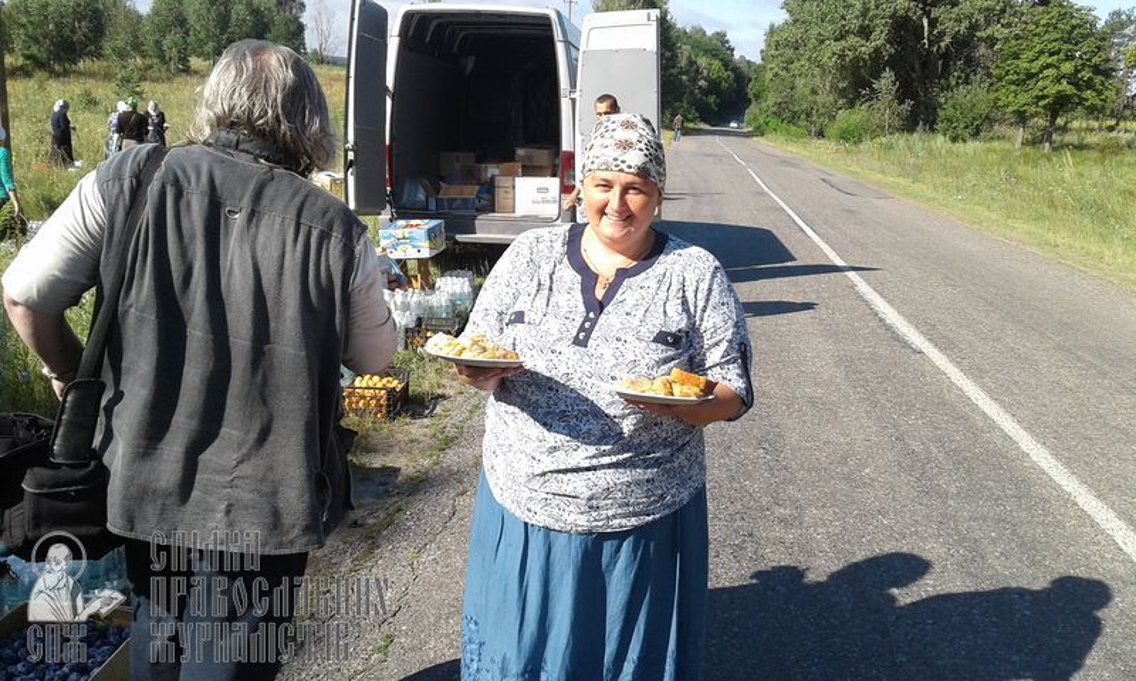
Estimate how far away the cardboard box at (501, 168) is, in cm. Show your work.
Endpoints: (486, 171), (522, 168)
Real span ≈ 34.5 cm
Span in the image = √((522 - 486)² + (171 - 168)²) = 36 px
Focal length ≈ 910 px
Depth = focal length · real span / span in the image = 910 · 34.5 / 36 = 872.1 cm
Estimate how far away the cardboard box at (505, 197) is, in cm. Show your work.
Endpoints: (504, 175), (504, 213)
Real span ≈ 35.4 cm
Span in the image = 213 - 175 = 38 px
Depth = focal length · real span / span in the image = 910 · 35.4 / 38 = 847.7 cm
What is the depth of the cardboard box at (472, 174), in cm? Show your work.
Endpoints: (457, 172), (492, 174)
Real span ≈ 35.2 cm
Span in the image = √((492 - 457)² + (174 - 172)²) = 35 px
Depth = focal length · real span / span in the image = 910 · 35.2 / 35 = 915.2 cm
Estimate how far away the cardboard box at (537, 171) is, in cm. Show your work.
Endpoints: (521, 170), (558, 171)
Real span ≈ 37.7 cm
Span in the image = √((558 - 521)² + (171 - 170)²) = 37 px
Depth = focal length · real span / span in the image = 910 · 37.7 / 37 = 927.2 cm
